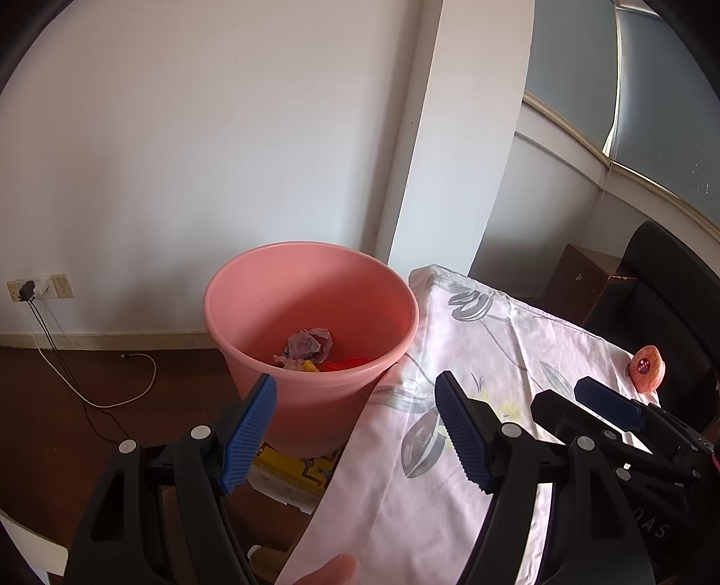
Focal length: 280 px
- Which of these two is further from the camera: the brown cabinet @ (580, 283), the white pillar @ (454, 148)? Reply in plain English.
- The brown cabinet, it's more distant.
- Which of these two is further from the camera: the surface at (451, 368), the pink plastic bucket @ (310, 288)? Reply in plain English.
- The pink plastic bucket @ (310, 288), it's more distant.
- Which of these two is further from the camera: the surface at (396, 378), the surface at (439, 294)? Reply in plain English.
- The surface at (439, 294), it's more distant.
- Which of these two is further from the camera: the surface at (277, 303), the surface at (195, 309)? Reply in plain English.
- The surface at (195, 309), it's more distant.
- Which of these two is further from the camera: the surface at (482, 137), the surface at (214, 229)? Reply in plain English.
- The surface at (214, 229), it's more distant.
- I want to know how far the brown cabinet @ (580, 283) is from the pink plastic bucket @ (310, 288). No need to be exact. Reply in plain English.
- They're about 30 in apart.
